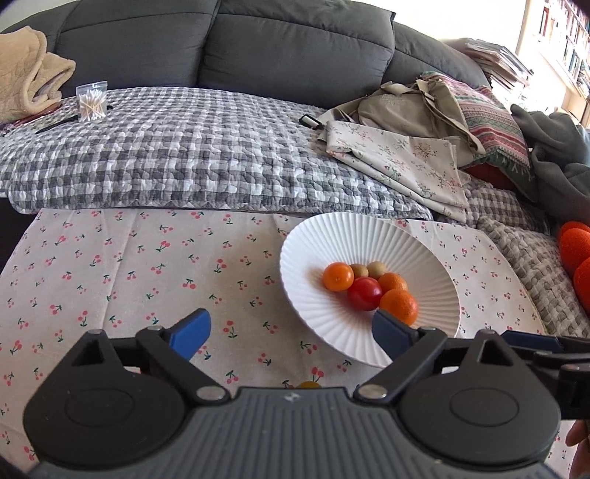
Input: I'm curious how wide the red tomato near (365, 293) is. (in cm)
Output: 3.7 cm
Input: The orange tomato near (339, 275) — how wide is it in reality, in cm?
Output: 3.3 cm
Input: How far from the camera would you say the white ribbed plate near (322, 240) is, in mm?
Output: 328 mm
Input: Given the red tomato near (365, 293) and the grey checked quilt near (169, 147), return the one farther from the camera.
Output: The grey checked quilt
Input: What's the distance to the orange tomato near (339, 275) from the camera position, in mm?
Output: 275 mm
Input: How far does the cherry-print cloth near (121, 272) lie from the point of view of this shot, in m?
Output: 0.264 m
